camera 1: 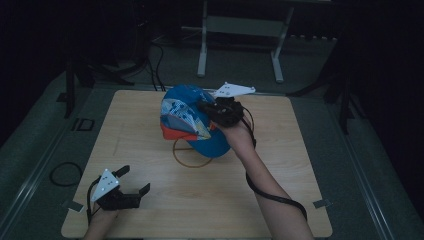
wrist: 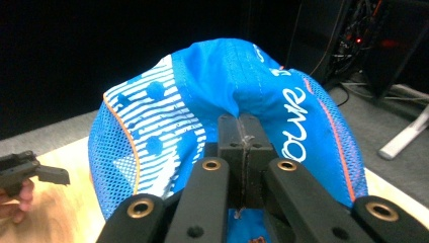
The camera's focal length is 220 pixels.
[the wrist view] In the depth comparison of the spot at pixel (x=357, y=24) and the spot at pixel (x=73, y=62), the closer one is the spot at pixel (x=73, y=62).
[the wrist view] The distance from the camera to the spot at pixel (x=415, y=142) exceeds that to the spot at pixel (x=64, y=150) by 0.85 metres.
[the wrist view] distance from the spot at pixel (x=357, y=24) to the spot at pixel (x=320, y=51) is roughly 0.62 metres
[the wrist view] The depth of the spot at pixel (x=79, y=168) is 0.41 metres.
